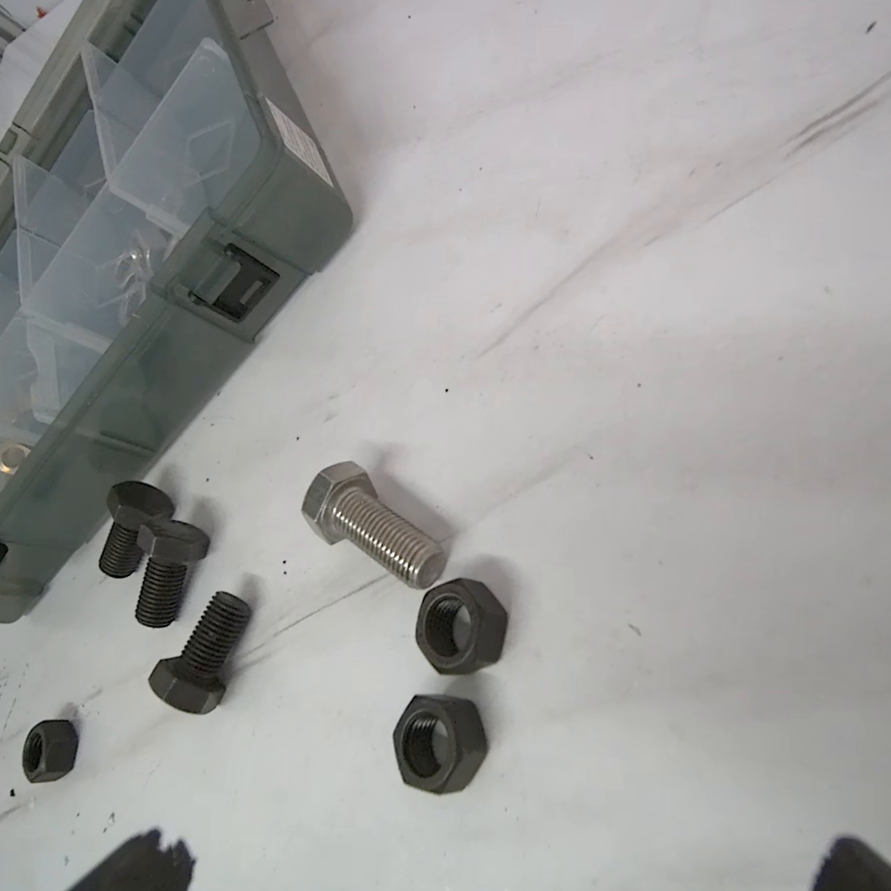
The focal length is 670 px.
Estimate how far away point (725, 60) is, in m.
0.192
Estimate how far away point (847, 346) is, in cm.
15.8
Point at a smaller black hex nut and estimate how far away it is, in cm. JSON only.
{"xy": [49, 749], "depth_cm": 30.3}
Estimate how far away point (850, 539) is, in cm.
14.9
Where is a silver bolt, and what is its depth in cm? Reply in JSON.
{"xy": [379, 524], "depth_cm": 21.1}
